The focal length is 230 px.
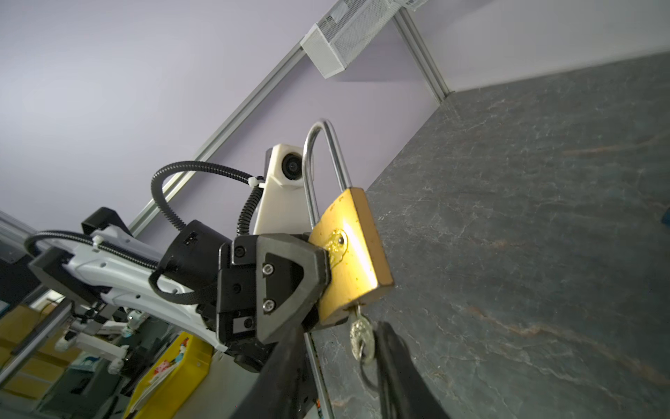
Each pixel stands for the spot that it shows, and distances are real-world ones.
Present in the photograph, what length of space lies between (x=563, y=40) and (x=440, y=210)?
1.274ft

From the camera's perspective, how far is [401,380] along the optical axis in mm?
61

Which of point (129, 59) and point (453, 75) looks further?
point (453, 75)

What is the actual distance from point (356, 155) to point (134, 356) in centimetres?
126.1

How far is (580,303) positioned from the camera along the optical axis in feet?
0.801

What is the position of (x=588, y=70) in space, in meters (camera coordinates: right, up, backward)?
(0.451, 0.220, -0.423)

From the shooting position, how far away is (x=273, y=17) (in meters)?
0.593

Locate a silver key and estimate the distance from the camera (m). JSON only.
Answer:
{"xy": [360, 335], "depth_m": 0.084}

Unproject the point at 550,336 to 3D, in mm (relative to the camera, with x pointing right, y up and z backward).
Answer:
(220, -132, -244)

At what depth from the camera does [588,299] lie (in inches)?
9.49

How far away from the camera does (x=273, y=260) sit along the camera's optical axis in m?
0.161

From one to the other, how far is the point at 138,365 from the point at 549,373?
142.7 centimetres

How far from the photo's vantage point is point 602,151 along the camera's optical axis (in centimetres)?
32.0

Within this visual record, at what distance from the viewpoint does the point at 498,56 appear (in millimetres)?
570

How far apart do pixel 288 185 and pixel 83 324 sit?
3.045 feet

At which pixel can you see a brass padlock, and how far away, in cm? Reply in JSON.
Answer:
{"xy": [350, 261], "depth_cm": 10.3}

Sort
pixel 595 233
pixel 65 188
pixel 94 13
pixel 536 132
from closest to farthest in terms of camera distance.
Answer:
1. pixel 595 233
2. pixel 536 132
3. pixel 94 13
4. pixel 65 188

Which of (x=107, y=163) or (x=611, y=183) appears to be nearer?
(x=611, y=183)

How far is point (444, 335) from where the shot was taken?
313 millimetres
